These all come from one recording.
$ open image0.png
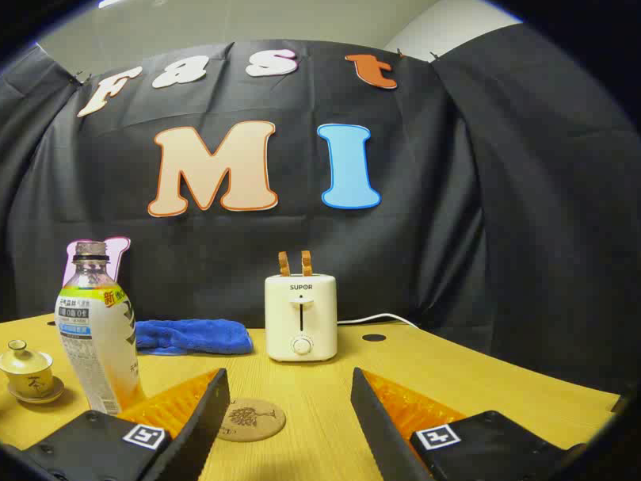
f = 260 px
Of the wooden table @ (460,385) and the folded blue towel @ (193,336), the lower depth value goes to the wooden table.
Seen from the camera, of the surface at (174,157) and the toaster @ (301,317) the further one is the surface at (174,157).
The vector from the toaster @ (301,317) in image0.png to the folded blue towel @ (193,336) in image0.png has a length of 11 inches.
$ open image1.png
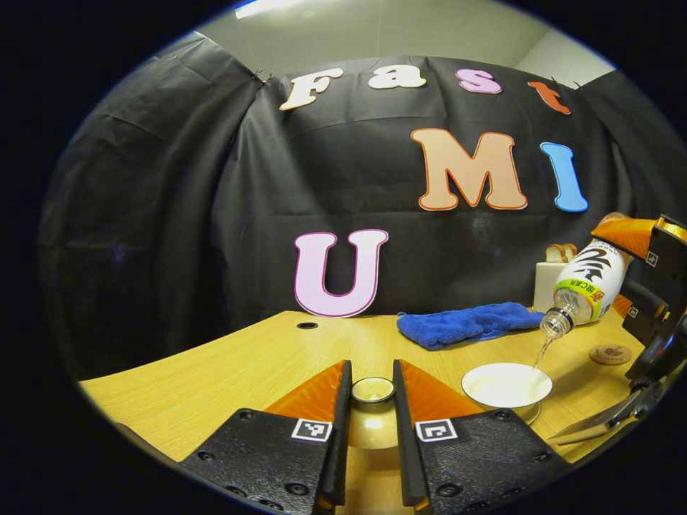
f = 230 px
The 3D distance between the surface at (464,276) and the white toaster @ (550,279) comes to 12 inches.
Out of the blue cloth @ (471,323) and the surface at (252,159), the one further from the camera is the surface at (252,159).
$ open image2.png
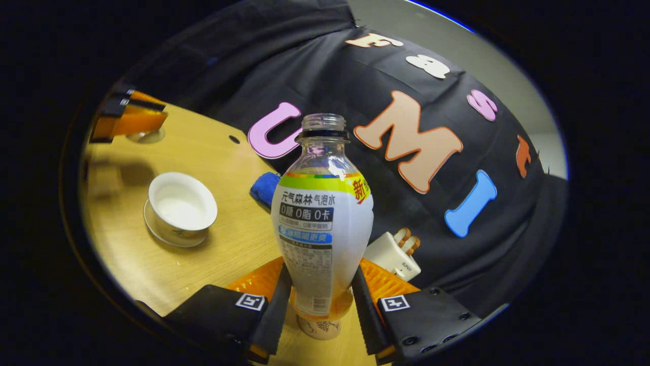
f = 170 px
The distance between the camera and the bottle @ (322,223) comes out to 3 inches.
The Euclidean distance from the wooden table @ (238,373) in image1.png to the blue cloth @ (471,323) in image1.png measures 18 inches.
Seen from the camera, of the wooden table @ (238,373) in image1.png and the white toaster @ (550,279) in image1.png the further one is the white toaster.
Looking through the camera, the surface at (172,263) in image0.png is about 29 inches away.
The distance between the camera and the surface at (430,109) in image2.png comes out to 24 inches.
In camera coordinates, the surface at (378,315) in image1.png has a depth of 28 inches.
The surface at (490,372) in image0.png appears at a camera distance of 12 inches.
